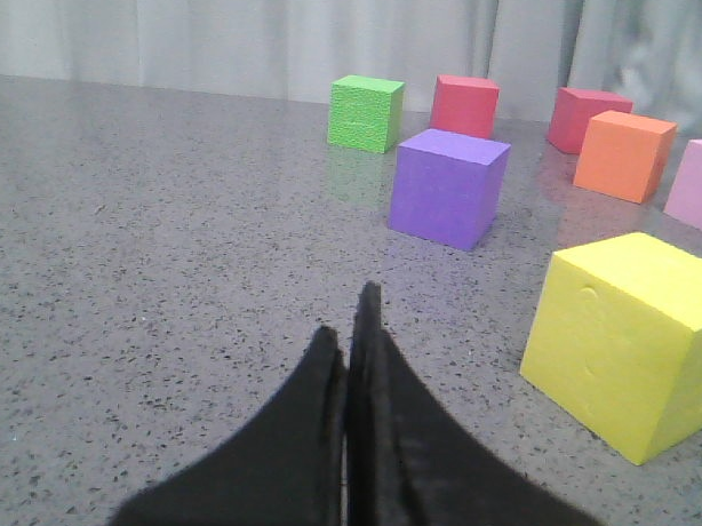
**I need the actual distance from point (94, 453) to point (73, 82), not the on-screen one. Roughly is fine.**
63 cm

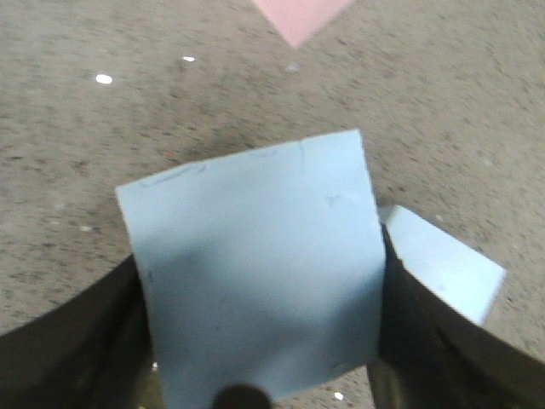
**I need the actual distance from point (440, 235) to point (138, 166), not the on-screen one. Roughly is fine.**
16 cm

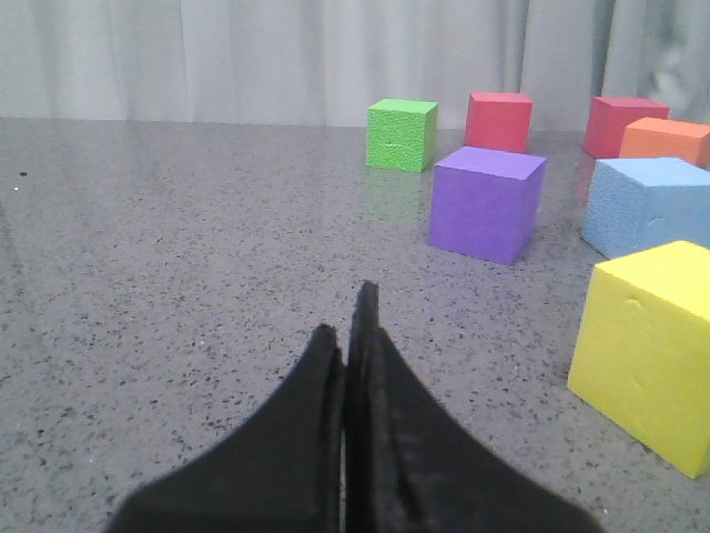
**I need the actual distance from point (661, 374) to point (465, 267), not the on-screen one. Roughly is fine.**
16 cm

